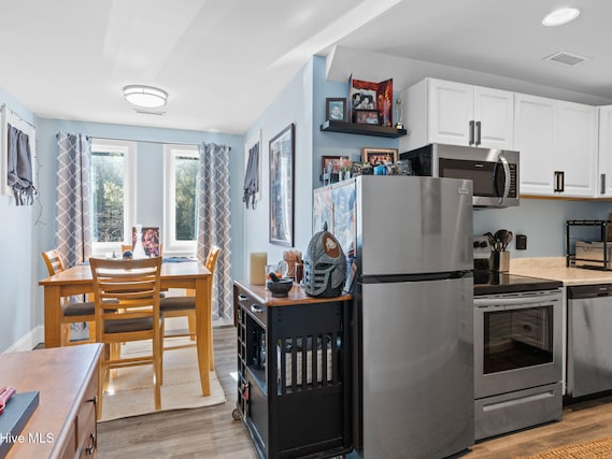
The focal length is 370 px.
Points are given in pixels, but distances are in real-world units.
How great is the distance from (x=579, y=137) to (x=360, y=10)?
224cm

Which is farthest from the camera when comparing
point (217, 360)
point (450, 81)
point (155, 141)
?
point (155, 141)

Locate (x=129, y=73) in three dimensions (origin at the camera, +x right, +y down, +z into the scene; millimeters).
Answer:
(-1413, -1249, 2911)

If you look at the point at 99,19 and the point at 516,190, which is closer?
the point at 99,19

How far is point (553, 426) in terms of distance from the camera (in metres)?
2.39

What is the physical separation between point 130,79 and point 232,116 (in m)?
1.21

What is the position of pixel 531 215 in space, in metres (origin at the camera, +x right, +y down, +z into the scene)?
(2.02, -0.12, 3.31)

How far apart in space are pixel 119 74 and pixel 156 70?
34cm

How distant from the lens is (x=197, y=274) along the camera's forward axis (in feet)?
9.36

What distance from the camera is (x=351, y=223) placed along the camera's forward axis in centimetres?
196

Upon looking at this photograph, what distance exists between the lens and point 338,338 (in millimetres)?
1987

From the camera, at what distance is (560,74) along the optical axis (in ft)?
9.47

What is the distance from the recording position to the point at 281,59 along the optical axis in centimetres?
266

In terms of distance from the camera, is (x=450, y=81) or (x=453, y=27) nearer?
(x=453, y=27)

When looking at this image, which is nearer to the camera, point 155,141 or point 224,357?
point 224,357

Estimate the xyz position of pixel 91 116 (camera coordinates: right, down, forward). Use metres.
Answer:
(-2.36, -1.24, 4.00)

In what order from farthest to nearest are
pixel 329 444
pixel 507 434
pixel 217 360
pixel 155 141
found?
1. pixel 155 141
2. pixel 217 360
3. pixel 507 434
4. pixel 329 444

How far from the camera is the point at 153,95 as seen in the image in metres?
3.20

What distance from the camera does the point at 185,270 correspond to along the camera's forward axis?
10.2 ft

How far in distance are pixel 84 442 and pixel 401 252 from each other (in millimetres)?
1505

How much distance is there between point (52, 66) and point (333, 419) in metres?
3.20

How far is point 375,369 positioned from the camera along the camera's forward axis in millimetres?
1873

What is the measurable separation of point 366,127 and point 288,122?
0.83m
